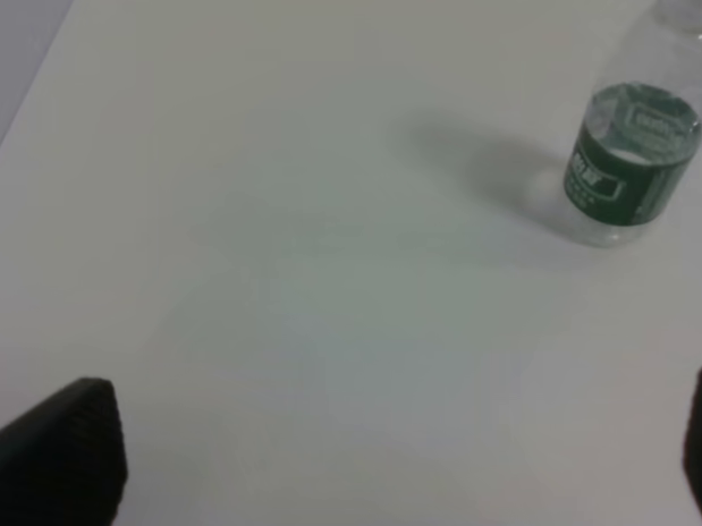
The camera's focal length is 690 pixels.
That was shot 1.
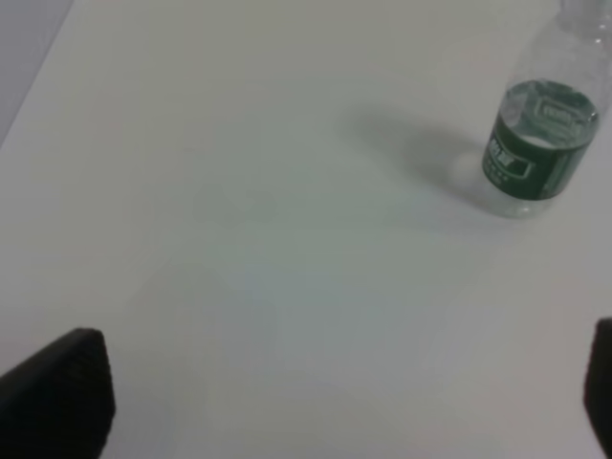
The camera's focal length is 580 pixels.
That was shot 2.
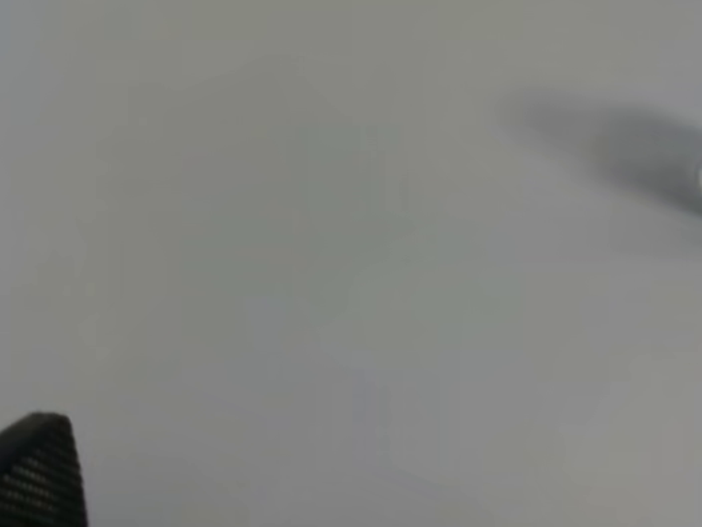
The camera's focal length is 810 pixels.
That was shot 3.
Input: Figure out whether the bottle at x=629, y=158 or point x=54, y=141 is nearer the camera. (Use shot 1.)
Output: The bottle at x=629, y=158.
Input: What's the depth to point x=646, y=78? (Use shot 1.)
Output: About 34.8 centimeters.
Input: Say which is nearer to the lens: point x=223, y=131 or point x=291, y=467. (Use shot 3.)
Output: Point x=291, y=467.
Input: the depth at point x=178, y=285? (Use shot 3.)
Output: About 41.7 centimeters.
